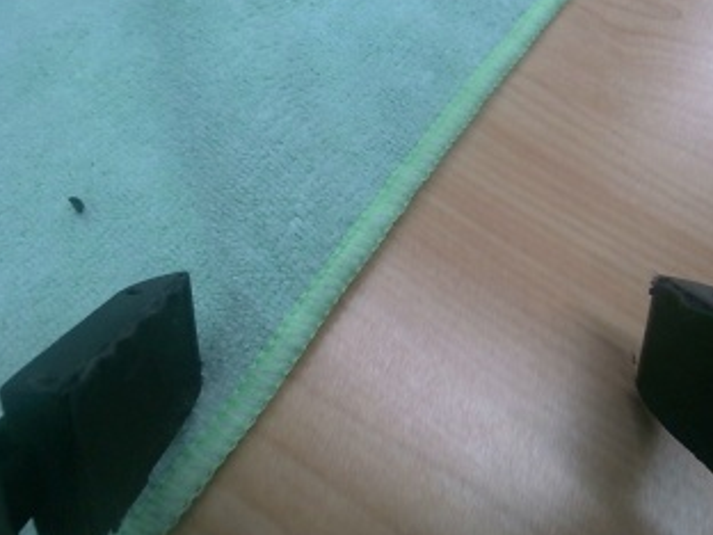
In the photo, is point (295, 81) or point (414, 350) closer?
point (414, 350)

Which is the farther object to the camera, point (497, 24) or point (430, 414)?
point (497, 24)

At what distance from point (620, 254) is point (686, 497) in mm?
50

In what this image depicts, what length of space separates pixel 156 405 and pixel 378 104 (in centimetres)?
9.3

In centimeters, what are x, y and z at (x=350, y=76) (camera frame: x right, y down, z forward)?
(-0.1, -5.2, 13.6)

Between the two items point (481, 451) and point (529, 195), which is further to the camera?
point (529, 195)

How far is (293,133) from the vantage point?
0.128 m

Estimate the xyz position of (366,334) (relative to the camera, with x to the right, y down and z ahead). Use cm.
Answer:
(0.2, 1.4, 10.4)

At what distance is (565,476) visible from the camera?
91mm

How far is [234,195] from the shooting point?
119 mm

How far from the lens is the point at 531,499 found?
0.292ft

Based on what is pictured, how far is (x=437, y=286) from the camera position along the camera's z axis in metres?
0.108

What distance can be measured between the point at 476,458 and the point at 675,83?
116 millimetres

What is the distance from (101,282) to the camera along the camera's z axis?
3.80 inches

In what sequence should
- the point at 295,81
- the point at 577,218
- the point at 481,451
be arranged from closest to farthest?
the point at 481,451
the point at 577,218
the point at 295,81

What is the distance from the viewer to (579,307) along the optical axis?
0.105m

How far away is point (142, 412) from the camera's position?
0.234 ft

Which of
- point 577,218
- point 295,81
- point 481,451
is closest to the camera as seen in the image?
point 481,451

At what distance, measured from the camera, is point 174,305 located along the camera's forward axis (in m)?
0.080

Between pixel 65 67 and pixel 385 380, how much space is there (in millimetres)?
113

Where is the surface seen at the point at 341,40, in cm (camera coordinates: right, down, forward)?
(-0.4, -6.5, 14.3)

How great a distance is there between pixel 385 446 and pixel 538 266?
0.169 ft
